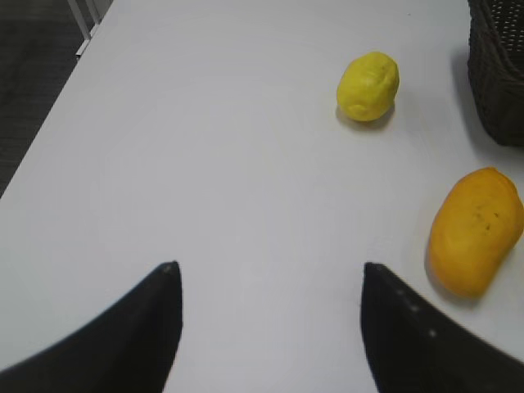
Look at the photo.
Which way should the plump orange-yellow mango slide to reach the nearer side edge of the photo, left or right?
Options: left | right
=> right
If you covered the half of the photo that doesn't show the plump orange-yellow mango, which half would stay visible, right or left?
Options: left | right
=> right
